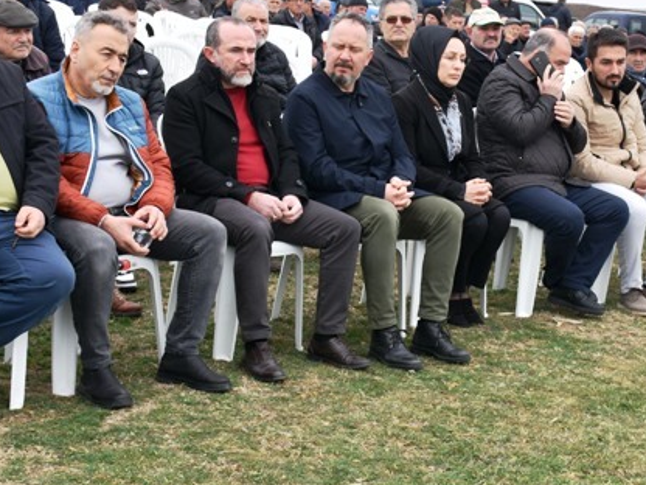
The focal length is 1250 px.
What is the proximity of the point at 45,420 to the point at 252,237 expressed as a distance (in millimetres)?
1103

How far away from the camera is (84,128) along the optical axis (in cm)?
471

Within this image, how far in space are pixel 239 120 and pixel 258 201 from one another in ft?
1.23

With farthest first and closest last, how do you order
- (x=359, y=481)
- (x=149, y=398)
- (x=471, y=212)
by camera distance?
(x=471, y=212)
(x=149, y=398)
(x=359, y=481)

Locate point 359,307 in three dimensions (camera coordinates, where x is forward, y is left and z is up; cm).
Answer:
(618, -18, -32)

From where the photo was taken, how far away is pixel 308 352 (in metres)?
5.23

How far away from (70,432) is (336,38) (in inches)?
84.1

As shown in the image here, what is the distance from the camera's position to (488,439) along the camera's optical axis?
13.9 ft

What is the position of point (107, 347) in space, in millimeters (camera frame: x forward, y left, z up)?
(4443, 751, -367)

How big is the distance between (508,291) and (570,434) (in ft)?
8.03

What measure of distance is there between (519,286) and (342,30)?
1671mm

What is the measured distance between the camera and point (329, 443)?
13.5 ft

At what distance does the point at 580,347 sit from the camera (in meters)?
5.67

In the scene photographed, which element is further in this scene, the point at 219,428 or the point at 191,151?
the point at 191,151

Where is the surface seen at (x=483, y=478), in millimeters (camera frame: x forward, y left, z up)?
(3854, -499, -731)

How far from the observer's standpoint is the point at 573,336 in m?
5.88

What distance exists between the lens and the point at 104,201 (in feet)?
15.6

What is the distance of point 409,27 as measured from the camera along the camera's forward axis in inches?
260

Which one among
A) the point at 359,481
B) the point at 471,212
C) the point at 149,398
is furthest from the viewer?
the point at 471,212

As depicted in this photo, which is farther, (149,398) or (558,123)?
(558,123)

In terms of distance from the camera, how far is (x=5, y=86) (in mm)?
4395

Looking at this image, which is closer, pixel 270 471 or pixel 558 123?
pixel 270 471

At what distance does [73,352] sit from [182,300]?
46cm
